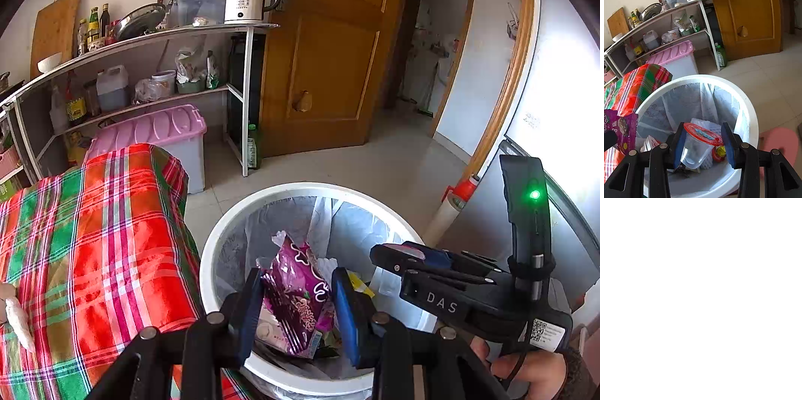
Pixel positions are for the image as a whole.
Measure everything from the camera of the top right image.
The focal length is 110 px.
The distance between the lens and the pink round stool at (x=781, y=143) is 33.8 cm.
Given the white metal shelf rack at (x=662, y=28) and the red foil lid at (x=703, y=134), the farther one from the lens is the white metal shelf rack.
From the viewpoint of this photo, the spot at (x=771, y=134) is 38.3 cm away.
From the lens, the spot at (x=620, y=52) is about 88.4 cm away.
Of the spot at (x=756, y=153) and the spot at (x=619, y=52), the camera is farther from the spot at (x=619, y=52).
The spot at (x=646, y=127) lies at roughly 21.7 cm from the camera.
